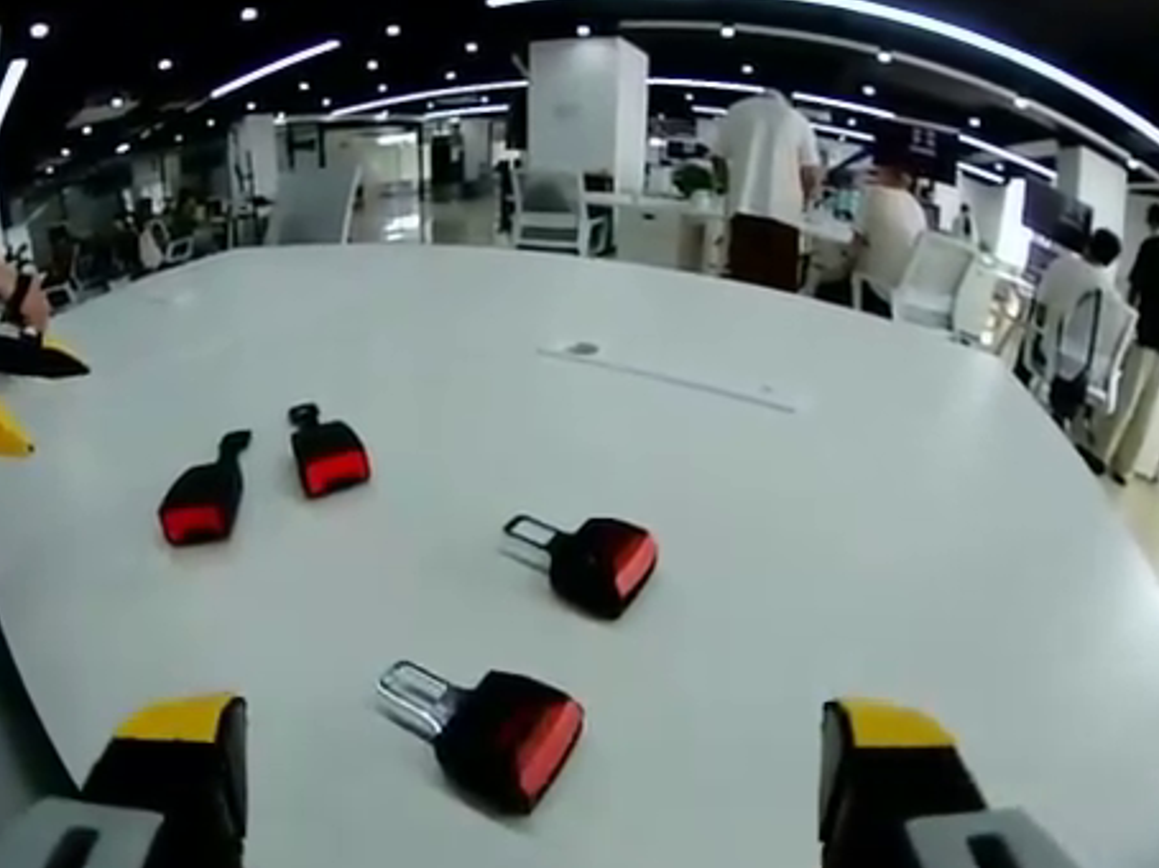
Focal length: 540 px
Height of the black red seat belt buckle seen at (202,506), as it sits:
1.2 inches
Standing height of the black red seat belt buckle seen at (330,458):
1.2 inches
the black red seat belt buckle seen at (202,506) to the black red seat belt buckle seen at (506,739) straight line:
9.6 inches
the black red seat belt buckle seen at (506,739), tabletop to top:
1.1 inches
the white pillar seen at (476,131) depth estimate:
224.4 inches
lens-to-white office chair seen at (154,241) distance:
175.9 inches
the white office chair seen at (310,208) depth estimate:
61.5 inches
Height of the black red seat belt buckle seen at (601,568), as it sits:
1.1 inches
